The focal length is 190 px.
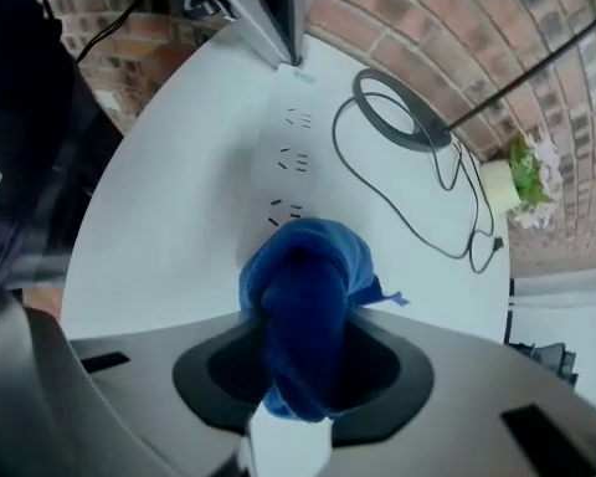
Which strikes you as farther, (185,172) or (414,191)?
(414,191)

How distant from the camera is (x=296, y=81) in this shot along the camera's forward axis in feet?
0.45

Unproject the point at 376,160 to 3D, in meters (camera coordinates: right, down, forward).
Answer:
(0.095, -0.092, 0.200)

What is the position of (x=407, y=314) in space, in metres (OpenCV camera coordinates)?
(0.124, 0.092, 0.194)

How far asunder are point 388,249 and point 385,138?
0.484ft

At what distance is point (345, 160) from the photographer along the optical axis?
0.18 meters

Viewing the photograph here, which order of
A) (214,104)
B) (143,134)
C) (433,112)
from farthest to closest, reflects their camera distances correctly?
(433,112) > (214,104) > (143,134)

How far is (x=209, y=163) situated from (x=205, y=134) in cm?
2.9

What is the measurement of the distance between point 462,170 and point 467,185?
1.30 inches

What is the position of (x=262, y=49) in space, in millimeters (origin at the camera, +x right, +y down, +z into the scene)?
(-41, -197, 136)

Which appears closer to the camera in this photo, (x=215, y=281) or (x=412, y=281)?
(x=215, y=281)

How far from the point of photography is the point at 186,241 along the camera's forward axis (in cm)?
13.0

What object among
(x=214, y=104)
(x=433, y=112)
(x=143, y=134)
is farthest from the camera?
(x=433, y=112)

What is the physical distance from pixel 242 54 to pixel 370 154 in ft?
0.66

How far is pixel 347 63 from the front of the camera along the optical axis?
209 millimetres

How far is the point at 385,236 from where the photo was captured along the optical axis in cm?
19.1

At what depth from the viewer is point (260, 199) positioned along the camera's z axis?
118 mm

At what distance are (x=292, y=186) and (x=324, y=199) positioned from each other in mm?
54

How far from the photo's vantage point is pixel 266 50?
0.449 feet

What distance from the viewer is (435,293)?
21.4 centimetres

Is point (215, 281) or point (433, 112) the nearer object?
point (215, 281)

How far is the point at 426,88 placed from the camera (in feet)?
0.75

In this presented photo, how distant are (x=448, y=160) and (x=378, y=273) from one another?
278 mm
